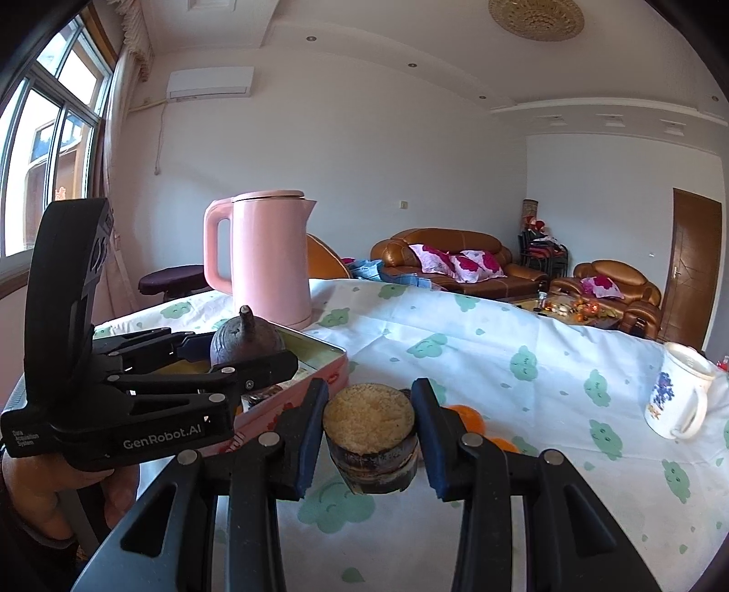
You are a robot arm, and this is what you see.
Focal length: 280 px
lens-to-spot at (156, 253) distance (cm) ... 188
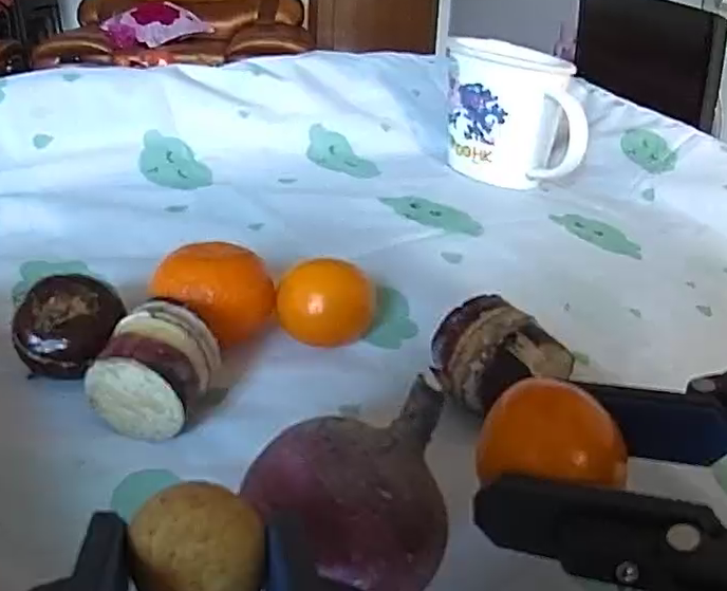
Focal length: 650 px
lens-to-spot at (709, 303) distance (cm) ... 35
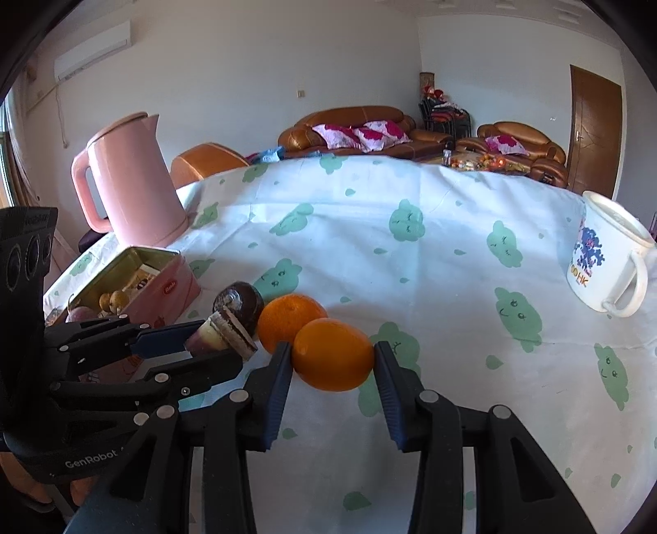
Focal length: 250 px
lens-to-spot at (230, 134) distance (cm) ... 206
